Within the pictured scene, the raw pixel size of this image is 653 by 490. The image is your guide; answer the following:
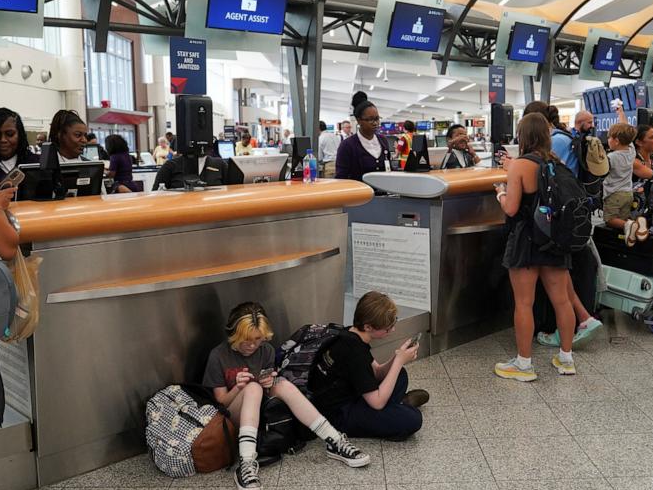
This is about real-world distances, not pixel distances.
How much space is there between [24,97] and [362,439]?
52.5 ft

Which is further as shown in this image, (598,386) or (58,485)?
(598,386)

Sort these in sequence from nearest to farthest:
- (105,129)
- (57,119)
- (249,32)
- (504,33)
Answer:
1. (57,119)
2. (249,32)
3. (504,33)
4. (105,129)

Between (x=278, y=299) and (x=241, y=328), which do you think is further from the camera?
(x=278, y=299)

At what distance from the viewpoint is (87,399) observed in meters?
2.77

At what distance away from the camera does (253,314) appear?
9.49 feet

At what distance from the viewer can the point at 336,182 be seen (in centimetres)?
381

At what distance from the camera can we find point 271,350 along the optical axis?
3075 millimetres

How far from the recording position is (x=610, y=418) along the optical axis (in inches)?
129

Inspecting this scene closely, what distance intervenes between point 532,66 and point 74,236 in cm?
1121

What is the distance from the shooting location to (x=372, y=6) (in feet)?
30.3

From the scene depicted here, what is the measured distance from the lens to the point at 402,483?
8.78ft

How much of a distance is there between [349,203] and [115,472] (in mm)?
1818

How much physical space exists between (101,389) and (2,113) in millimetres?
1791

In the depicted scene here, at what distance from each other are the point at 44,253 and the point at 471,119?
20.4 meters

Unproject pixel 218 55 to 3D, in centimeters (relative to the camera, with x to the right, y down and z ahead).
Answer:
(-134, -236, 783)

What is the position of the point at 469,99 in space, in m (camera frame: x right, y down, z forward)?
(9.48, -9.64, 41.69)

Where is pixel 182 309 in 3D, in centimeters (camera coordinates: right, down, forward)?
(-68, 30, 303)

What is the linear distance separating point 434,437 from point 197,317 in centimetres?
128

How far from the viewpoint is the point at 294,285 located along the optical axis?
3507 millimetres

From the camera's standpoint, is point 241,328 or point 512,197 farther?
point 512,197

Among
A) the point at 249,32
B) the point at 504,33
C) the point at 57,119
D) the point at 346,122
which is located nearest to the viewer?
the point at 57,119

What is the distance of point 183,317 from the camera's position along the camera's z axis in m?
3.04
